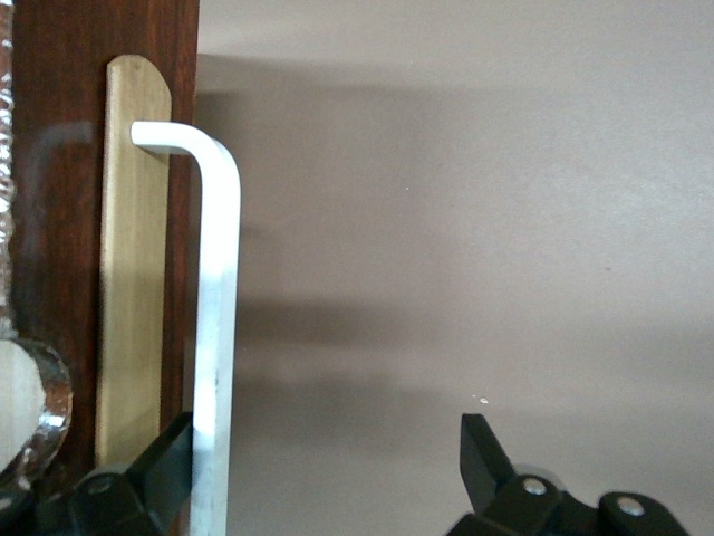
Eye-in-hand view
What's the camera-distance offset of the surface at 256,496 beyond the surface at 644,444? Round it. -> approximately 2 in
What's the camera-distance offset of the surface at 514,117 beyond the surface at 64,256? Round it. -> approximately 5 in
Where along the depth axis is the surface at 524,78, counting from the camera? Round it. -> approximately 10 in
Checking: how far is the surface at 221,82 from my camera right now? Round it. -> approximately 11 in
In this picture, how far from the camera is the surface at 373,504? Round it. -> approximately 11 in
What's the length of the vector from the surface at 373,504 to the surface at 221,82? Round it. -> approximately 12 in
